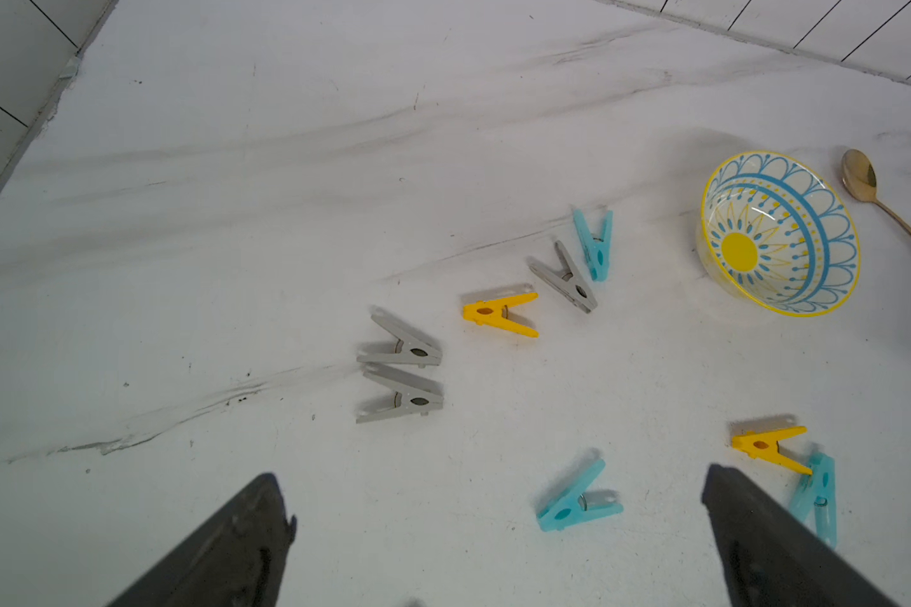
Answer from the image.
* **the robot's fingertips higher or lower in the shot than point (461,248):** Lower.
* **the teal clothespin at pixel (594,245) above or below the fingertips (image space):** Above.
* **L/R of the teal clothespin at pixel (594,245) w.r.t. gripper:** Right.
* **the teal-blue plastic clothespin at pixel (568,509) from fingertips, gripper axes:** Right 0.054 m, down 0.176 m, forward 0.110 m.
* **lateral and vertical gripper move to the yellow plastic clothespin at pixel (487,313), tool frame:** Right 0.004 m, down 0.094 m.
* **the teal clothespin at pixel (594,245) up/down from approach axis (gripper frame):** Down 0.064 m.
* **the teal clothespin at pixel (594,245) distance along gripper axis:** 0.237 m.
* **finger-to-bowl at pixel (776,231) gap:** 0.358 m.
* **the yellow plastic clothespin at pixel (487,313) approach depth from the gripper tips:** 0.194 m.
